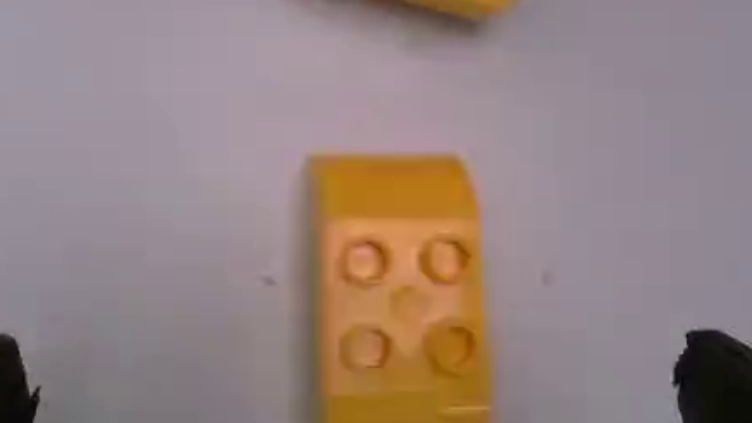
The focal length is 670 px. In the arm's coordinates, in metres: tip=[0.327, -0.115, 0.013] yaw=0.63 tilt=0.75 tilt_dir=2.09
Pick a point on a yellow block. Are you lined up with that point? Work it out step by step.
Yellow block: at (406, 310)
Spot straight below the gripper: (340, 360)
Offset right in the picture ≈ 0.013 m
Offset up in the picture ≈ 0.009 m
Picture right, in the arm's axes = (cos(yaw), sin(yaw)) = (cos(0.63), sin(0.63)) = (0.808, 0.589)
Picture up, in the arm's axes = (-sin(yaw), cos(yaw)) = (-0.589, 0.808)
Move = offset right × picture right + offset up × picture up = 0.013 × (0.808, 0.589) + 0.009 × (-0.589, 0.808) = (0.005, 0.015) m
Target = tip + move = (0.327, -0.115) + (0.005, 0.015) = (0.332, -0.100) m
Length of the move = √(0.005² + 0.015²) = 0.016 m
Lined up (within 0.02 m)? 0.016 < 0.02, so yes
